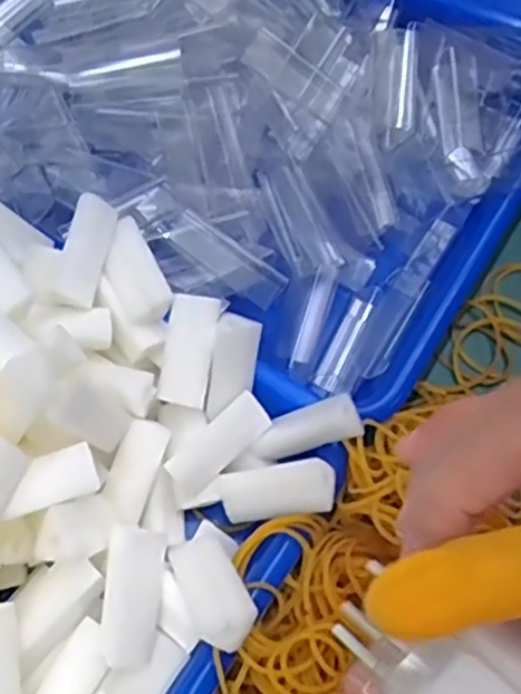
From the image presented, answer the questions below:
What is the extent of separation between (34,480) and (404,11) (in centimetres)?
32.5

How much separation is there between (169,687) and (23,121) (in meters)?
0.27

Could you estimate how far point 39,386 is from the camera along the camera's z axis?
0.795ft

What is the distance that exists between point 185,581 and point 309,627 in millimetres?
46

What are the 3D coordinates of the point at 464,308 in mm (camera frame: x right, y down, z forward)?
(103, -20, 377)

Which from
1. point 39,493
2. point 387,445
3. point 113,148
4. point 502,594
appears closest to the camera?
point 502,594

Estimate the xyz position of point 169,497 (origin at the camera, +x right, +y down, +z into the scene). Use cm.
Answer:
(-3.8, 6.2, 30.0)

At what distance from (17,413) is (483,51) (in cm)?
32.5

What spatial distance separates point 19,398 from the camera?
0.24 m

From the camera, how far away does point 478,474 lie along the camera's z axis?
0.16 meters

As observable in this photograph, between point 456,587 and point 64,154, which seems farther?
point 64,154

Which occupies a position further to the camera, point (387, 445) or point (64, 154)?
point (64, 154)

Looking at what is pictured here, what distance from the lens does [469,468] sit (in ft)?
0.54

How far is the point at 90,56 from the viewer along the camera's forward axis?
357 millimetres

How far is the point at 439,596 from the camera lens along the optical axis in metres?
0.15

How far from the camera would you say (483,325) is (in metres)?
0.37

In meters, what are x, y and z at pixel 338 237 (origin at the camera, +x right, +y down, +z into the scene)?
(0.038, -0.054, 0.359)

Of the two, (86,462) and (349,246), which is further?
(349,246)

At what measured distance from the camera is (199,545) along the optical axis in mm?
274

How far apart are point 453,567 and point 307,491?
13.3 cm

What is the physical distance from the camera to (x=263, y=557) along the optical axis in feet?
0.91

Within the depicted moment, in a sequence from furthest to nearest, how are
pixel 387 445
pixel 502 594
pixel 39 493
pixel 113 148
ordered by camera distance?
1. pixel 113 148
2. pixel 387 445
3. pixel 39 493
4. pixel 502 594

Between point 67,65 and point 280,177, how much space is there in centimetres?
12.5
